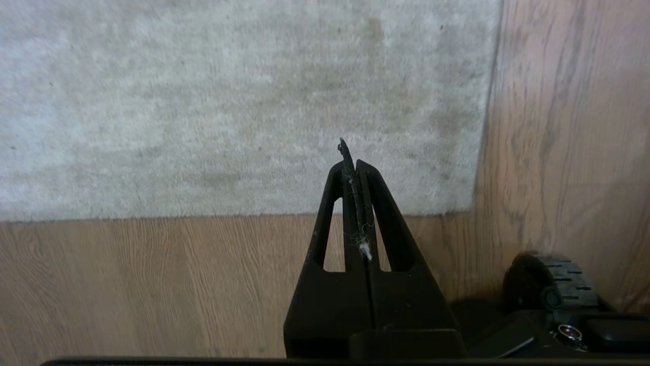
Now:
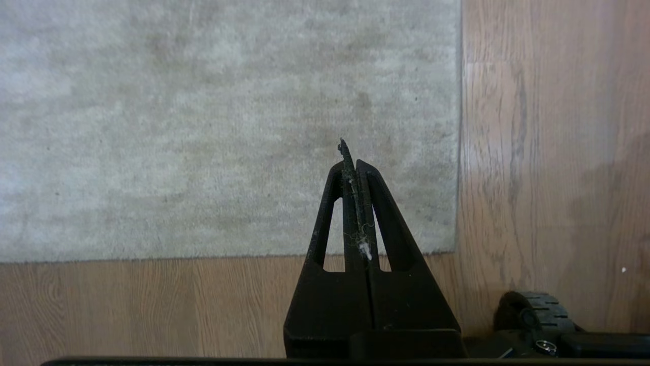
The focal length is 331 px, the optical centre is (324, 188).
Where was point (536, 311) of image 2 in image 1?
[557, 282]
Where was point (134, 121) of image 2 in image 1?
[87, 58]
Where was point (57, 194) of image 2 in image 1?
[13, 147]
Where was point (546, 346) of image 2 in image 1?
[570, 333]
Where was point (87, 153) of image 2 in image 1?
[37, 98]
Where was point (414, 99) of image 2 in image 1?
[439, 28]
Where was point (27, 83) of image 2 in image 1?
out of view
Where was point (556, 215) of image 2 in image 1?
[592, 172]
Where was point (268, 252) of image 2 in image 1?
[262, 212]
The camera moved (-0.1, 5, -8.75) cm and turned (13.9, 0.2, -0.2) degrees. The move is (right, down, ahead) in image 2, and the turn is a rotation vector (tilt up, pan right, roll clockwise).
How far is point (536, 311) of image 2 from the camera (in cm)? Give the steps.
Match in image 1: (557, 282)
Lens distortion: small
Corrected for the turn = (557, 282) rotated by (-13.9, -0.2, 0.2) degrees = (580, 378)
Shift in y = 378 - 311 = 67 px
Pixels from centre = 378 - 188 = 190 px
Depth = (focal length * move down - pixels from centre * move ahead) / shift = (331 * 5 - 190 * (-8.75)) / 67 = (1655 - (-1662.5)) / 67 = 3317.5 / 67 = 49.5 cm
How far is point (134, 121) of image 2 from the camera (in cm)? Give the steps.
Match in image 1: (87, 58)
Lens distortion: small
Corrected for the turn = (87, 58) rotated by (-13.9, -0.2, 0.2) degrees = (100, 143)
Shift in x = 100 - 134 = -34 px
Pixels from centre = 100 - 324 = -224 px
Depth = (focal length * move right - pixels from centre * move ahead) / shift = (331 * (-0.1) - (-224) * (-8.75)) / (-34) = (-33.1 - 1960) / (-34) = -1993.1 / (-34) = 58.6 cm
